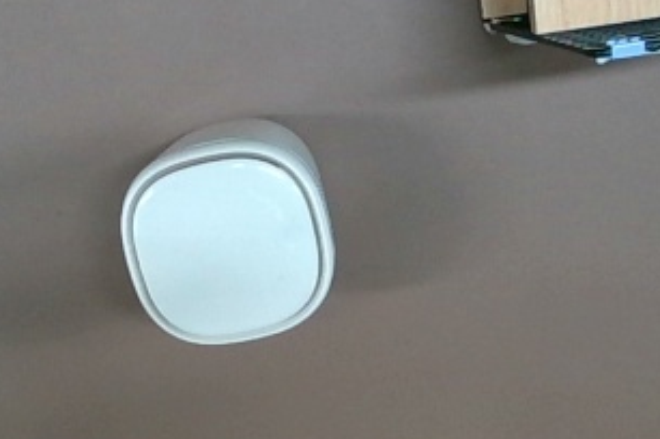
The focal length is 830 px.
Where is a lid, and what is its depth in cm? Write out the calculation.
Location: (224, 235)
Endpoints: (129, 266), (327, 230)
Apparent span = √((327 - 129)² + (266 - 230)²) = 201 px
Physical span ≈ 13.2 cm
Distance = focal length · physical span / apparent span = 830 · 13.2 / 201 = 54.5 cm
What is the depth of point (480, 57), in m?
0.640
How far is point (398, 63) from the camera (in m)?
0.643
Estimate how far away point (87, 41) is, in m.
0.642
